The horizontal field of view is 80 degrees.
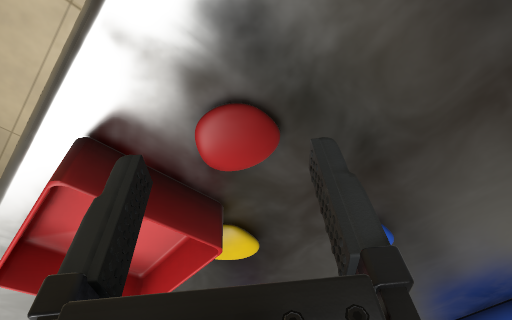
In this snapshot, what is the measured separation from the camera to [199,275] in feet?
1.068

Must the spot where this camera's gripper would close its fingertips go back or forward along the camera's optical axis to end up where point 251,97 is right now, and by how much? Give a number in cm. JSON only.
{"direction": "forward", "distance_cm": 6.1}

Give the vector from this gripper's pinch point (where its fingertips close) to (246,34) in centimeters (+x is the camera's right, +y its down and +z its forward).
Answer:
(0.7, -6.9, 3.6)

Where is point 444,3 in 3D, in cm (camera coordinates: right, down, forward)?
(10.1, -8.4, 16.2)

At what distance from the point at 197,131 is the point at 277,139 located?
0.174 ft

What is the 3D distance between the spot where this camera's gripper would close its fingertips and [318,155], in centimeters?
3.8

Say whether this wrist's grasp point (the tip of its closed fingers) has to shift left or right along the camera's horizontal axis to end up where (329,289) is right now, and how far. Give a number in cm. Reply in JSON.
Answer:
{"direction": "right", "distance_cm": 2.8}

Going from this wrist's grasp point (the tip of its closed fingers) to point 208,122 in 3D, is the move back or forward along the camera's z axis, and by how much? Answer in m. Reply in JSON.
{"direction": "forward", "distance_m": 0.055}

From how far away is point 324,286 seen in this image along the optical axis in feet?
0.217

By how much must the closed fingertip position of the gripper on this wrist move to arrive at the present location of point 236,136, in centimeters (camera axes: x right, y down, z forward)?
(-0.1, -1.5, 6.1)

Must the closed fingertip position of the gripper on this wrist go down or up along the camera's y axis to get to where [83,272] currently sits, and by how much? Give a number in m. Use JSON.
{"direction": "down", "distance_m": 0.031}

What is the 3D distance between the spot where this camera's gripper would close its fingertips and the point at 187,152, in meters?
0.094

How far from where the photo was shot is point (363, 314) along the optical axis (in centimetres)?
6.1

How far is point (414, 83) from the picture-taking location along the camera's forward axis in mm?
192

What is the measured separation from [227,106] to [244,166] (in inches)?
1.90

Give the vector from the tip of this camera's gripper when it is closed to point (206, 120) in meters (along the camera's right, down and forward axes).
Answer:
(-0.018, -0.025, 0.055)

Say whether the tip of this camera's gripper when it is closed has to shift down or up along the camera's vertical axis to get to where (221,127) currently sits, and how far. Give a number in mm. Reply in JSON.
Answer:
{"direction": "up", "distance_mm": 20}

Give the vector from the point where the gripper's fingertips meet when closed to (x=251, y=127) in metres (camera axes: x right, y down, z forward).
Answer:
(0.009, -0.021, 0.061)

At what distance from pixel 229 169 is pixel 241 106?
0.050 metres

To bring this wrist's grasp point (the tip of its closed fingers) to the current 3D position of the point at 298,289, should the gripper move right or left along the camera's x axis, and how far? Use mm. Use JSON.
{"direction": "right", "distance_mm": 21}
